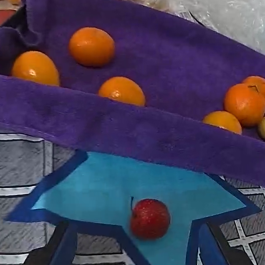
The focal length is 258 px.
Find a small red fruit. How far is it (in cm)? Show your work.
Location: (150, 218)
Edges: (150, 198), (150, 240)
Span in the image = 240 - 198 = 42 px
Real span ≈ 2.3 cm
Depth = focal length · real span / span in the image = 258 · 2.3 / 42 = 14.1 cm
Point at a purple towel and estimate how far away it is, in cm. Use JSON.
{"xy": [163, 137], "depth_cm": 16.1}
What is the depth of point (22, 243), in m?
0.116
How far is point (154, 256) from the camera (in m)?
0.137
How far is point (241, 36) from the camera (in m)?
0.391
